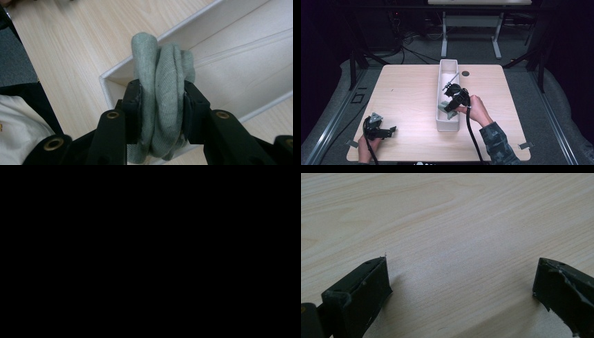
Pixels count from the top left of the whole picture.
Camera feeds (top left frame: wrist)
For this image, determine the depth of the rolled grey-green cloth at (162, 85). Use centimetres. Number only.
8.7
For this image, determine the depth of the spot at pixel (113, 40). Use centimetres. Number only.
26.5
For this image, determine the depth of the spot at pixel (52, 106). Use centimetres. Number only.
26.8
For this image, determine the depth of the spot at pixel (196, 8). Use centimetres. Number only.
25.0
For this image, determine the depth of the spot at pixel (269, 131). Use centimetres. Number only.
21.0
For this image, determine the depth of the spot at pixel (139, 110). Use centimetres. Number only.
8.0
